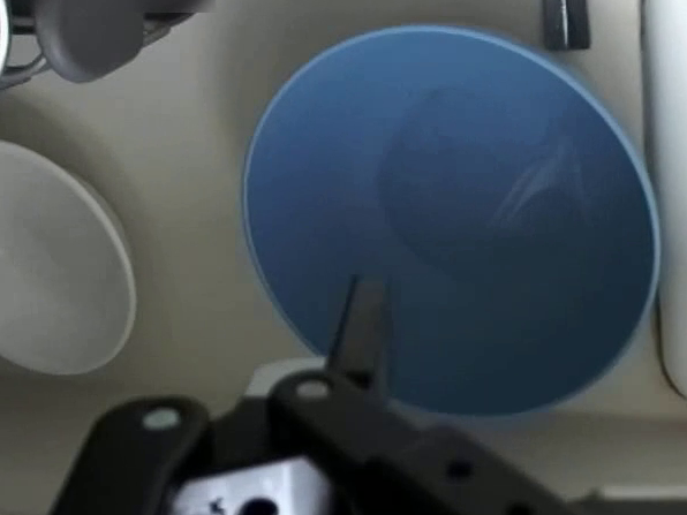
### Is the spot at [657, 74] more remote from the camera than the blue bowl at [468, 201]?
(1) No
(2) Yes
(1)

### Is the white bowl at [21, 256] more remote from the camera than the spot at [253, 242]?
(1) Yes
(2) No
(1)

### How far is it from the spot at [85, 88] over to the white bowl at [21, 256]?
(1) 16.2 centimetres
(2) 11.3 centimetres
(2)

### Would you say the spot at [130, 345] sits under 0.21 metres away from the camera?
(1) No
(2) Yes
(1)

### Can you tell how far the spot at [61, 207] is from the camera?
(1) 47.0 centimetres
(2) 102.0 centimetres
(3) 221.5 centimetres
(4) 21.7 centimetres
(1)

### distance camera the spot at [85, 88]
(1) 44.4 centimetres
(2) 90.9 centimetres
(1)

